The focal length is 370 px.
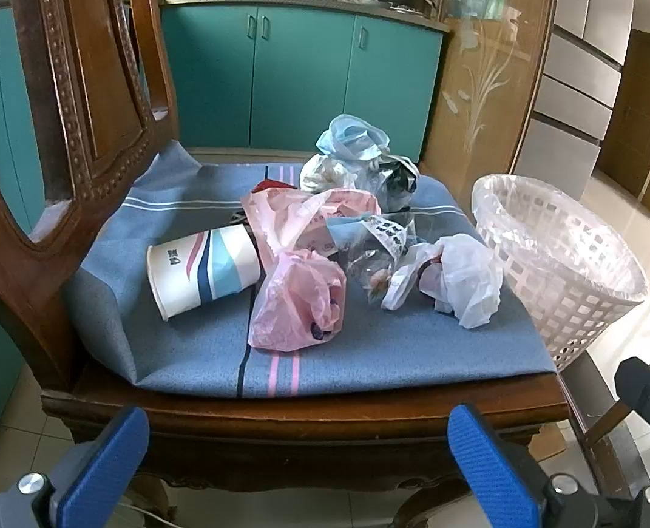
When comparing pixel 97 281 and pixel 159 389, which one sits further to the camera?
pixel 97 281

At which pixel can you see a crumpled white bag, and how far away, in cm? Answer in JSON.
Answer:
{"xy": [470, 276], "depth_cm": 27.3}

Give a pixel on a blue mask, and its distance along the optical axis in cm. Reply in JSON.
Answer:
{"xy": [351, 145], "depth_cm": 38.8}

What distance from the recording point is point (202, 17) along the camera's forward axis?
128.7 cm

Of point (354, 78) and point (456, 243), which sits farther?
point (354, 78)

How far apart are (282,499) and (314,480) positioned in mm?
341

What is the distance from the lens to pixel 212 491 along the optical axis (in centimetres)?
51.1

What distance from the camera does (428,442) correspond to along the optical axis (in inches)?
9.96

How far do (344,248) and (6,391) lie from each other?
754mm

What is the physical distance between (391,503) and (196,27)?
176.2 centimetres

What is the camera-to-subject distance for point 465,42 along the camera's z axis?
1322 millimetres

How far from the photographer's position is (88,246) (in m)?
0.240

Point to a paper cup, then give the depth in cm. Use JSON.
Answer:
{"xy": [199, 270], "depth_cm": 27.1}

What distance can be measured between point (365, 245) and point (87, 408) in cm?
25.3

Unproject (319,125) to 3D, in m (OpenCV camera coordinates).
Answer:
(-0.018, -0.651, 1.675)

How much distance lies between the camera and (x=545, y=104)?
4.919 ft

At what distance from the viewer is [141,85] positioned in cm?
34.6

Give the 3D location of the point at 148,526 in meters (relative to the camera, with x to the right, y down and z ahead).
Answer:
(-0.271, 0.404, 0.425)

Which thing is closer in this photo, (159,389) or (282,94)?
(159,389)

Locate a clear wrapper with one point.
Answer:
[379,252]

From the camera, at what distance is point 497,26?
3.525 feet
